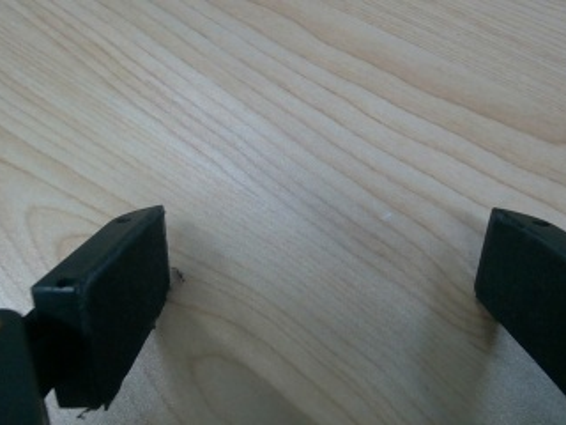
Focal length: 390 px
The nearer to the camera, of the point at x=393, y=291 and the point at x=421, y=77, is the point at x=393, y=291.
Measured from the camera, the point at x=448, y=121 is 12.8 cm away.
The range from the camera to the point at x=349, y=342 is 9.9 cm.
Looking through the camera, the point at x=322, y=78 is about 13.7 cm away.
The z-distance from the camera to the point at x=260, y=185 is 11.8 cm.
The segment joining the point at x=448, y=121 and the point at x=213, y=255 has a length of 8.9 cm.
